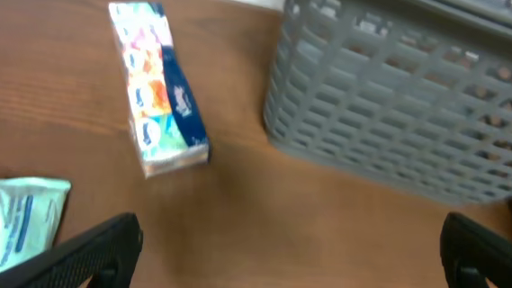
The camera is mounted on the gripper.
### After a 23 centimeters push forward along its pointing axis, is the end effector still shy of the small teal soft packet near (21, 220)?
nope

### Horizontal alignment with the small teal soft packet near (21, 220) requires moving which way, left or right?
left

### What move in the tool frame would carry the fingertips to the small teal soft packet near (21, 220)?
left 21.9 centimeters; down 10.9 centimeters; forward 11.4 centimeters

